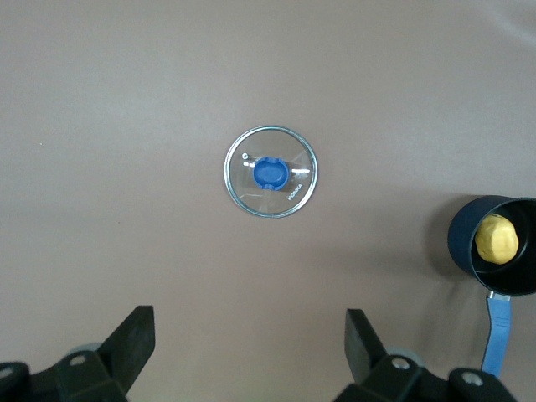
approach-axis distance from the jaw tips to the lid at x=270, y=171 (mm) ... 399
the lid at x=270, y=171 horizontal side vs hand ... right
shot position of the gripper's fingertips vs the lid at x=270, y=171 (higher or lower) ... lower
